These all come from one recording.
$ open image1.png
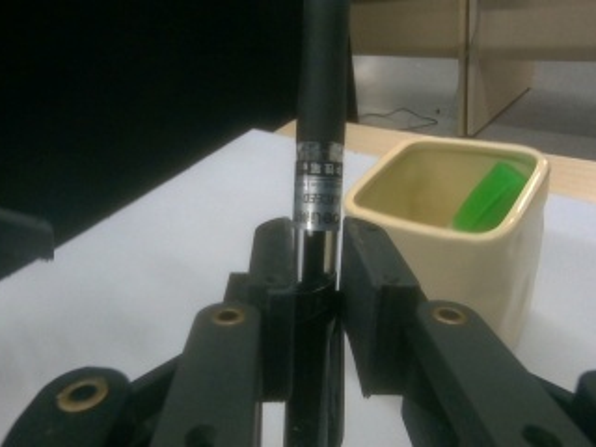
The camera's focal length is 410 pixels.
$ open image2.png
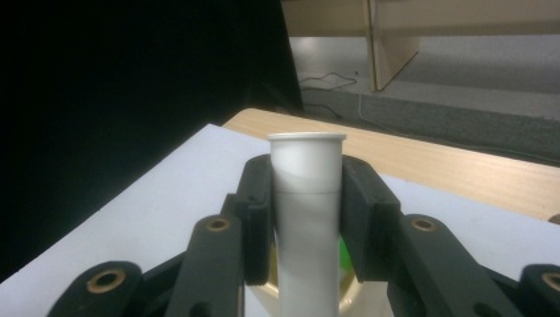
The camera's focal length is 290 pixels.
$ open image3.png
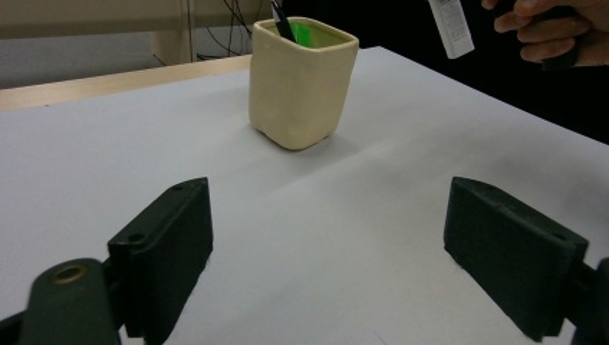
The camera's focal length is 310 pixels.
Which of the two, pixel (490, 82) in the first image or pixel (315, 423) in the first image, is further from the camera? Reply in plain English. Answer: Pixel (490, 82) in the first image, by depth.
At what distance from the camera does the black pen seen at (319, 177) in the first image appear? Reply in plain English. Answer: Looks like 9.8 cm.
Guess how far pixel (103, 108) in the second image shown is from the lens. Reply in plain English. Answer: Roughly 77.4 cm from the viewpoint.
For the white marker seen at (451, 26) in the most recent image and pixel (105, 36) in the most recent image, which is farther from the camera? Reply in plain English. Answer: The farther one is pixel (105, 36) in the most recent image.
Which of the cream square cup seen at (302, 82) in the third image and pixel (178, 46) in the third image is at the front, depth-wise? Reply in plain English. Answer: The cream square cup seen at (302, 82) in the third image is closer to the camera.
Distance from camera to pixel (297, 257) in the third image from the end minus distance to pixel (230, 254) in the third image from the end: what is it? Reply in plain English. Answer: Approximately -28.3 cm.
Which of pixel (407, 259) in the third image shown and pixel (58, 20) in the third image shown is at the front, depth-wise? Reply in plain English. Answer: It looks like pixel (407, 259) in the third image shown is nearer.
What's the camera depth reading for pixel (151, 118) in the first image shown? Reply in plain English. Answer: Maybe 89.0 cm.
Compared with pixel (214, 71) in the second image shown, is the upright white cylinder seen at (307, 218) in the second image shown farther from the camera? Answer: No
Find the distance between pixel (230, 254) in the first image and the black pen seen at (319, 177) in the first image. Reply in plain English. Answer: 29.3 cm
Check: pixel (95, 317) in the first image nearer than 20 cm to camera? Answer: No
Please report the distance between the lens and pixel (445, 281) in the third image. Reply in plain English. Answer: Close to 23.6 cm.
